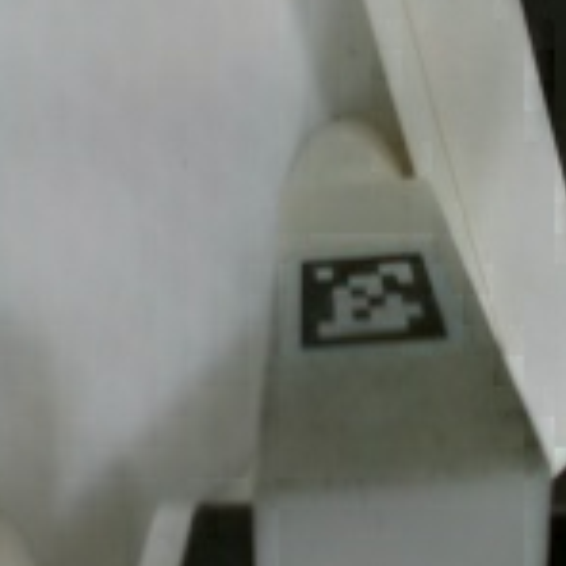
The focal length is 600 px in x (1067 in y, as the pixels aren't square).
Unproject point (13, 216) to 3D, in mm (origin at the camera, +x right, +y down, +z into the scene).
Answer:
(-66, -9, 157)

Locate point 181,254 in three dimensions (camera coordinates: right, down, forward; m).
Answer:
(-0.026, -0.004, 0.157)

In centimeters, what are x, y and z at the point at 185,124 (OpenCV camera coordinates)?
(-2.4, -2.2, 15.1)

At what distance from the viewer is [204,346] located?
0.16 metres

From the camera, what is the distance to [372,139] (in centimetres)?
14.5

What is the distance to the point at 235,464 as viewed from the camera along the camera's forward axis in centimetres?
16.9

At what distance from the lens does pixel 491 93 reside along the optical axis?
0.12 metres

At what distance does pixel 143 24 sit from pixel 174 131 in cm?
1.6

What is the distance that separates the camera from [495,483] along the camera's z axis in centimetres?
5.9

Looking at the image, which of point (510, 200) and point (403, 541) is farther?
point (510, 200)

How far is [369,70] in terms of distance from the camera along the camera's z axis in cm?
14.6

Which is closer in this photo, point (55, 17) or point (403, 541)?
point (403, 541)

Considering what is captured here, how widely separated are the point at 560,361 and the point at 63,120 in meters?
0.12

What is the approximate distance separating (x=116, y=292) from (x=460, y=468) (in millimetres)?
117

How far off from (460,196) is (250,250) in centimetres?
5.6

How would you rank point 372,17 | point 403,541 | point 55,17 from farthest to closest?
1. point 55,17
2. point 372,17
3. point 403,541

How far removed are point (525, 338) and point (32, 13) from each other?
12.1 cm

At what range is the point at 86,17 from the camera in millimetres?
146

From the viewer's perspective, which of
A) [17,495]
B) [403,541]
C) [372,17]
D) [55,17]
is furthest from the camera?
[17,495]

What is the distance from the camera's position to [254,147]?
0.496 feet

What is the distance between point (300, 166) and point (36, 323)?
2.81 inches

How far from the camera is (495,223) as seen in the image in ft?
0.41

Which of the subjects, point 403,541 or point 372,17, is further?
point 372,17
